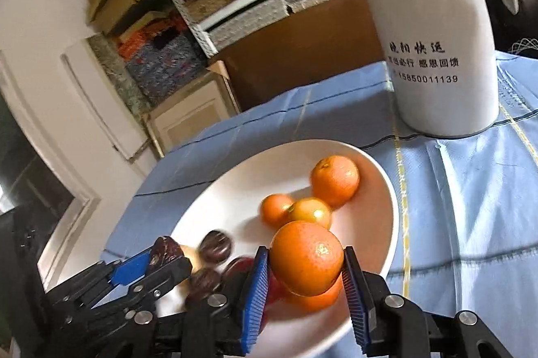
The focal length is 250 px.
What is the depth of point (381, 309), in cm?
7.4
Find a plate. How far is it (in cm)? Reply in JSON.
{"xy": [365, 224], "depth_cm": 20.8}
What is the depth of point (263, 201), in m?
0.24
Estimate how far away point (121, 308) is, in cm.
10.7
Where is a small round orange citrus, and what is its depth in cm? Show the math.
Position in the image: (310, 209)
Opposite edges: (289, 207), (331, 215)
Apparent size = sqrt((331 - 289)**2 + (215 - 207)**2) = 43 px
Actual size ~ 3.5 cm
Depth = focal length * actual size / apparent size = 250 * 3.5 / 43 = 20.3 cm
